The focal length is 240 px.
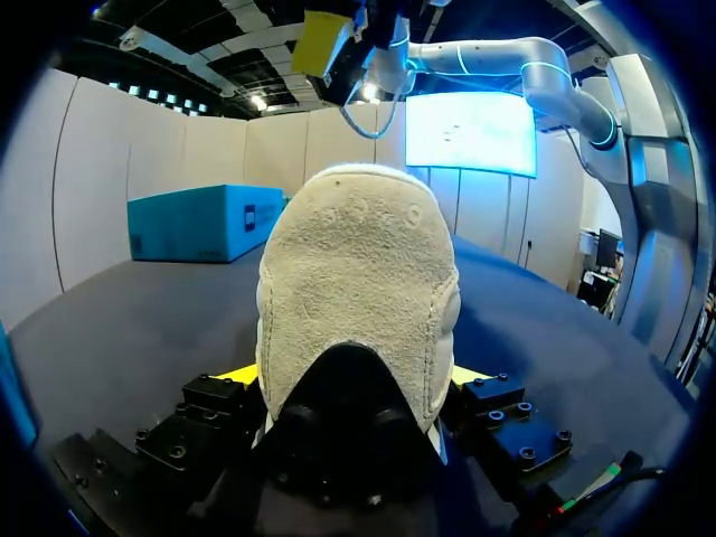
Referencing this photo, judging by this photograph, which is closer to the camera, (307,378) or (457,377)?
(307,378)

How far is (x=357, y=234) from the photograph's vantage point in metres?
0.072

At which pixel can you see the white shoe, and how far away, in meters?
[358,270], 0.072 meters

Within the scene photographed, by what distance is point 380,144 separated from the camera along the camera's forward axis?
2.001m

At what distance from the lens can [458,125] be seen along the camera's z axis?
1395 mm

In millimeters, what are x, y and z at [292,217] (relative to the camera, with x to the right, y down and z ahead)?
(-21, -19, 75)

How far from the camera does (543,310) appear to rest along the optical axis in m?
0.252

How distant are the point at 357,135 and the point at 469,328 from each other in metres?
2.276

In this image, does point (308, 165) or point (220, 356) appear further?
point (308, 165)

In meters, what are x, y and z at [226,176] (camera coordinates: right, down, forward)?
(-1.476, -1.119, 2.253)

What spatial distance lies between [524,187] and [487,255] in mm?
2019

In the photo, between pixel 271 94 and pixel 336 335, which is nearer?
pixel 336 335

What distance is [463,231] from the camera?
2.072 m

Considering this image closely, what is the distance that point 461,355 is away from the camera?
17.4cm

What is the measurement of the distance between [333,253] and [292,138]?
2621mm

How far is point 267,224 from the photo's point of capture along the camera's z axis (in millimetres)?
579

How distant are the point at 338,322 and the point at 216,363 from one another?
0.135 metres

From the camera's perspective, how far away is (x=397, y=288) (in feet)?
0.235
